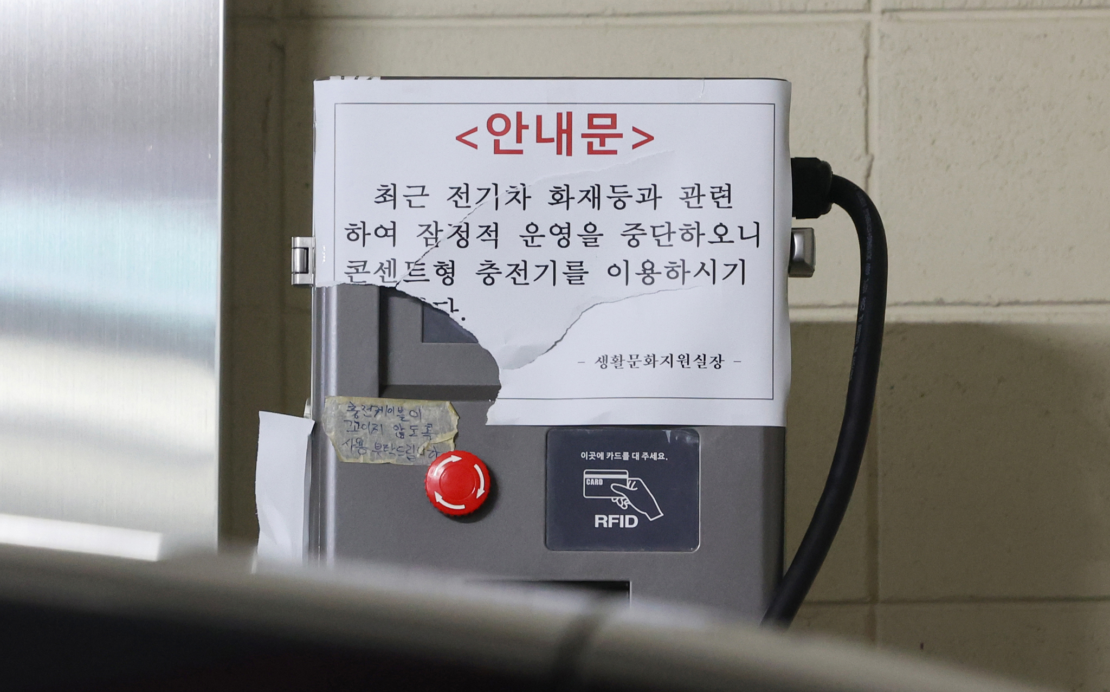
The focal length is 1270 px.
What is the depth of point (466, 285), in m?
0.78
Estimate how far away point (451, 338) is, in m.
0.79
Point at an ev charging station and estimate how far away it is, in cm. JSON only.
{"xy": [568, 330], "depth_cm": 78.1}
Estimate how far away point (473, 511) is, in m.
0.77
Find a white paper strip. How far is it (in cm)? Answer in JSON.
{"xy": [282, 486], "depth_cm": 80.3}
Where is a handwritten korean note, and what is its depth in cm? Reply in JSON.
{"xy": [389, 429], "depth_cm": 77.8}
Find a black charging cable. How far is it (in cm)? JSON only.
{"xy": [859, 382], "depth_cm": 81.6}
